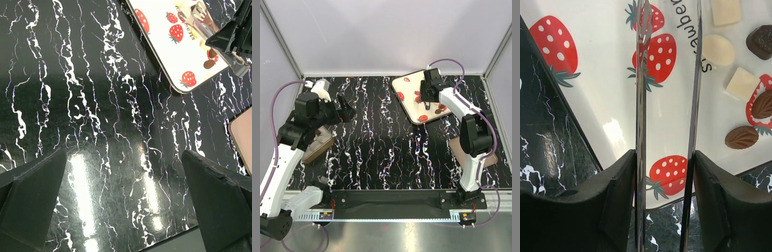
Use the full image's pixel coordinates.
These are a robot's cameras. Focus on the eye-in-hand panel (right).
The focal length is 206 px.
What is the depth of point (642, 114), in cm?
24.0
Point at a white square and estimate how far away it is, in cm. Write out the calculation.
Pixel: (742, 84)
Edges: (731, 78), (753, 91)
Size in pixels = √((753 - 731)² + (91 - 78)²) = 26 px
Real size ≈ 2.6 cm
Depth = focal length · real size / size in pixels = 206 · 2.6 / 26 = 20.6 cm
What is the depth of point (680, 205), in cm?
26.0
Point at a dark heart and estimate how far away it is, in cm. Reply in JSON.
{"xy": [761, 41], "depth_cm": 20.8}
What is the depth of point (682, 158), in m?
0.245
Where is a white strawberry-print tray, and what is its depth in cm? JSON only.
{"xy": [601, 95], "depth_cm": 23.9}
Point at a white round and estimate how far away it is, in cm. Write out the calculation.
Pixel: (718, 50)
Edges: (702, 50), (734, 50)
Size in pixels = 734 - 702 = 32 px
Real size ≈ 3.4 cm
Depth = focal length · real size / size in pixels = 206 · 3.4 / 32 = 21.9 cm
